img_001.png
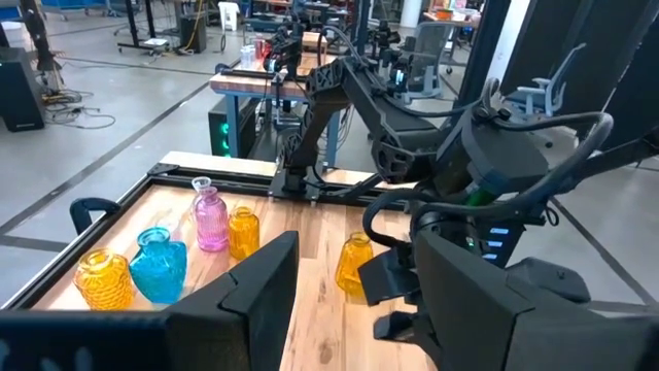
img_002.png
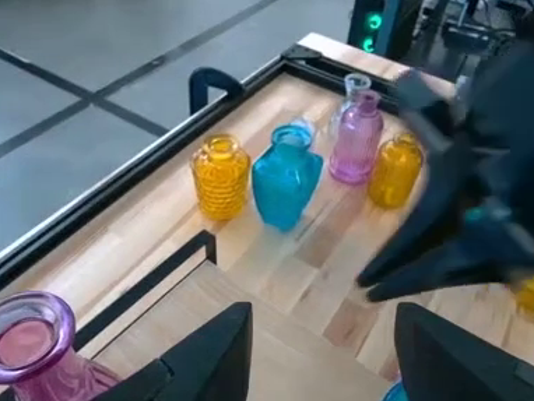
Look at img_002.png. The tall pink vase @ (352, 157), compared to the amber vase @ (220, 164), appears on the right side in the image.
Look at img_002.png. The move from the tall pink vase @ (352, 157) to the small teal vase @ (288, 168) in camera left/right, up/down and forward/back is 89 mm to the left, 35 mm down and 118 mm back.
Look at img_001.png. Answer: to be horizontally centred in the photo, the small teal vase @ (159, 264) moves right.
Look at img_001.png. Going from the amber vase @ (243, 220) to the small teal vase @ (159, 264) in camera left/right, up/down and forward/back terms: 94 mm to the left, 53 mm down and 133 mm back.
